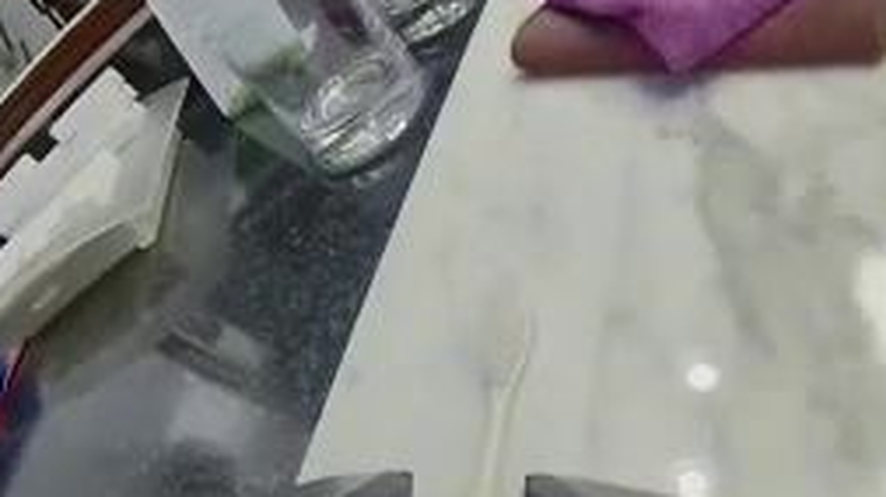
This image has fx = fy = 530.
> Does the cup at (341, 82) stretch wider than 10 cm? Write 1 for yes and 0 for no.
0
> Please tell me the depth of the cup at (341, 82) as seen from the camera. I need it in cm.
24.4
